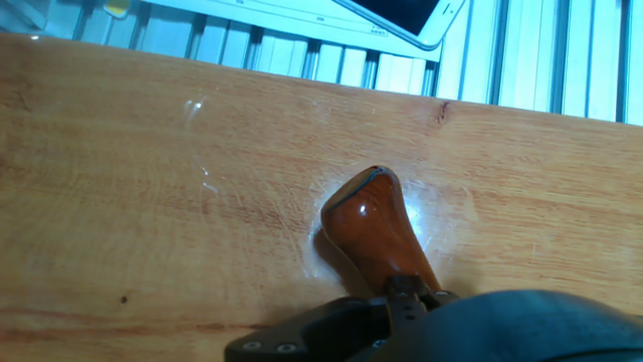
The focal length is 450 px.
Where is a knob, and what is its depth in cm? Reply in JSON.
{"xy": [367, 227], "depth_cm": 20.6}
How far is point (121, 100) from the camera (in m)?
0.336
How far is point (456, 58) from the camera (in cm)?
34.0
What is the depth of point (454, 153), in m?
0.323
